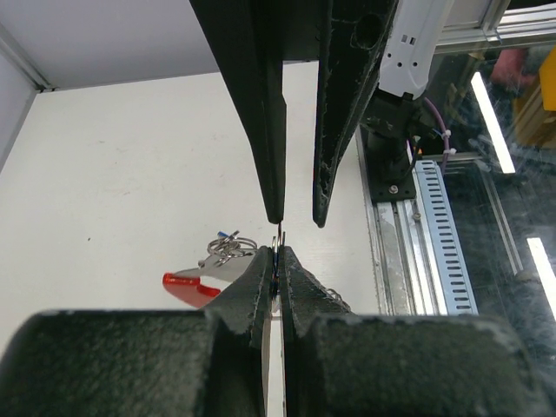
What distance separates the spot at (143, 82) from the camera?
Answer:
748 mm
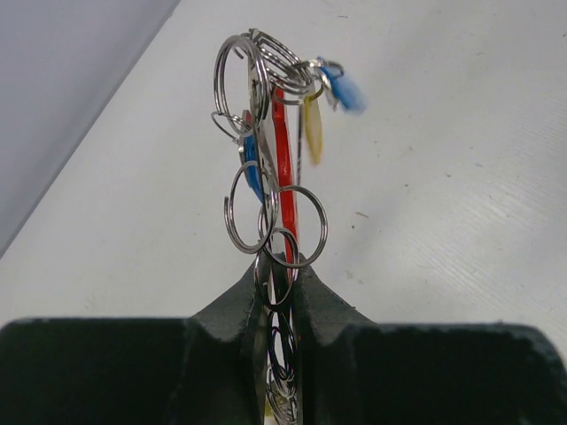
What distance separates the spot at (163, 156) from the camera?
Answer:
514 mm
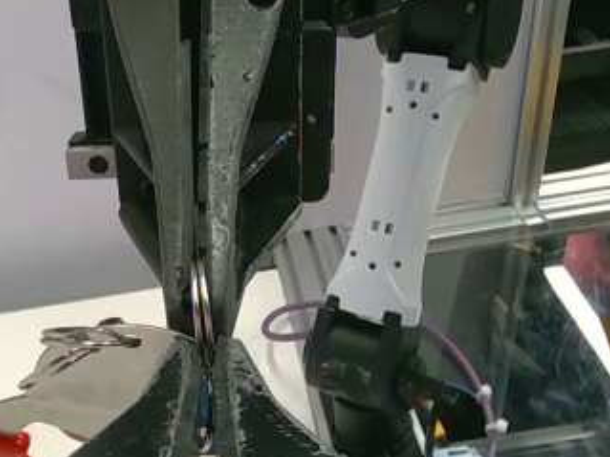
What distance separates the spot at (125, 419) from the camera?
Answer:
97 mm
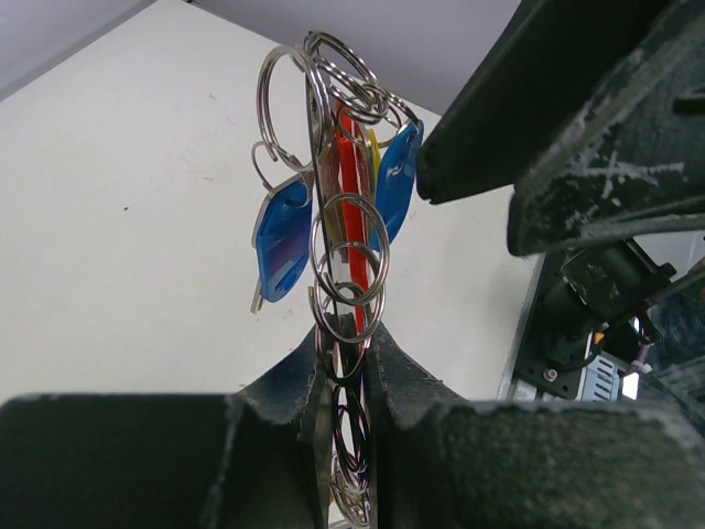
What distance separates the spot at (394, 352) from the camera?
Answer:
105 mm
